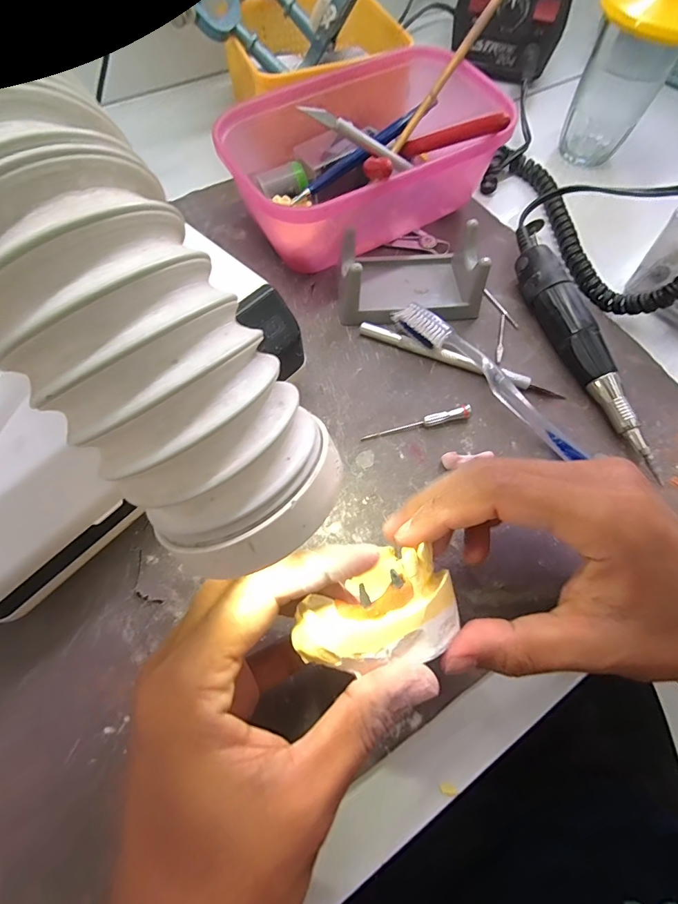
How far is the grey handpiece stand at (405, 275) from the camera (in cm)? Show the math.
Opposite edges: (339, 275), (491, 266)
Physical size across the view ~ 10.4 cm
Size in the image = sqrt((491 - 339)**2 + (275 - 266)**2) = 152 px
Focal length ~ 410 px
Depth = focal length * physical size / size in the image = 410 * 10.4 / 152 = 28.1 cm
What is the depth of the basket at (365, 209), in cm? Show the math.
Opposite edges: (243, 204), (508, 96)
Physical size across the view ~ 21.3 cm
Size in the image = sqrt((508 - 243)**2 + (204 - 96)**2) = 286 px
Depth = focal length * physical size / size in the image = 410 * 21.3 / 286 = 30.5 cm
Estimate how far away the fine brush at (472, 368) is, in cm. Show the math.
Opposite edges: (359, 326), (564, 398)
Physical size across the view ~ 14.2 cm
Size in the image = sqrt((564 - 359)**2 + (398 - 326)**2) = 217 px
Depth = focal length * physical size / size in the image = 410 * 14.2 / 217 = 26.8 cm
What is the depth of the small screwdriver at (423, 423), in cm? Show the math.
Opposite edges: (362, 441), (471, 411)
Physical size across the view ~ 6.9 cm
Size in the image = sqrt((471 - 362)**2 + (441 - 411)**2) = 113 px
Depth = focal length * physical size / size in the image = 410 * 6.9 / 113 = 25.0 cm
